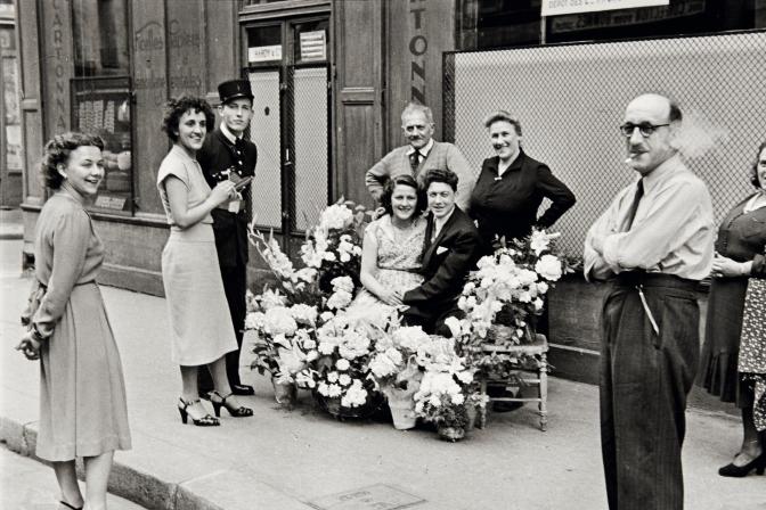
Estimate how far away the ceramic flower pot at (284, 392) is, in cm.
725.8
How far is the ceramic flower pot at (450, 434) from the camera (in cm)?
647.7
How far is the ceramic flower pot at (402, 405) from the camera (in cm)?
669.9
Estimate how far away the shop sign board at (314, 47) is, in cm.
1040.6
